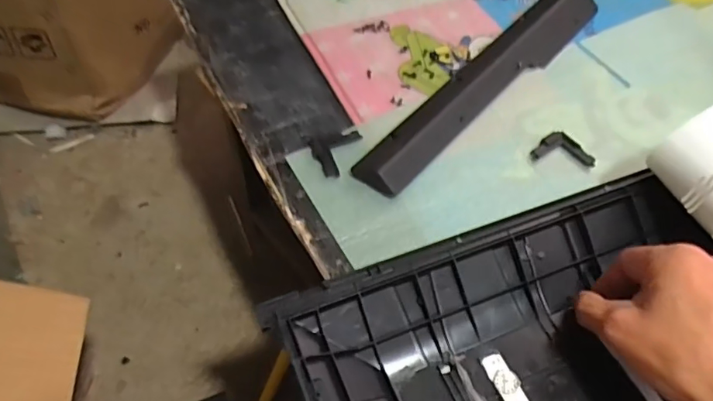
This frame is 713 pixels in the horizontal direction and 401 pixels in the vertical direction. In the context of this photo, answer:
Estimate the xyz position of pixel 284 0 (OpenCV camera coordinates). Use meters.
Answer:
(-0.080, -0.225, 0.580)

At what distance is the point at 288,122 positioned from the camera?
48.5 cm

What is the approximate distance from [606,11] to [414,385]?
49.6 centimetres

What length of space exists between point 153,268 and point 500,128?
49.9cm

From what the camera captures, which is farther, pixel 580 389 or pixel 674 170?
pixel 674 170

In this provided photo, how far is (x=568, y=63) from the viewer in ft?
1.762

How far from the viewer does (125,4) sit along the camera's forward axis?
2.469 feet

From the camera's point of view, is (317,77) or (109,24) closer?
(317,77)

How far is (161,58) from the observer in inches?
34.12

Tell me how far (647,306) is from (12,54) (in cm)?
84.5

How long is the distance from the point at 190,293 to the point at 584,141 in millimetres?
512

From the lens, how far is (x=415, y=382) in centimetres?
34.1

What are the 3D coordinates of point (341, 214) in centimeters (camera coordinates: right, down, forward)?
(-1.3, 1.1, 42.8)

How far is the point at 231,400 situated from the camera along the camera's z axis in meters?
0.611

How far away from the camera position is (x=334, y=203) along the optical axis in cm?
43.3

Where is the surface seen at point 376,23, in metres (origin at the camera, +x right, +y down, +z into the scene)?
(0.022, -0.193, 0.564)

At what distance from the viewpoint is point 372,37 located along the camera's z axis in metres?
0.551

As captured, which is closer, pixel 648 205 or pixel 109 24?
pixel 648 205

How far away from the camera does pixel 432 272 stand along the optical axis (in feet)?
1.197

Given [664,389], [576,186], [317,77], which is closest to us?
[664,389]

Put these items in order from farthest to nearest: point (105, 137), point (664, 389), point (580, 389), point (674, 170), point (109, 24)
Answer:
1. point (105, 137)
2. point (109, 24)
3. point (674, 170)
4. point (580, 389)
5. point (664, 389)

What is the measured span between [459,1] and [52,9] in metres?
0.539

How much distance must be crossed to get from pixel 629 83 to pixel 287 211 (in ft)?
1.224
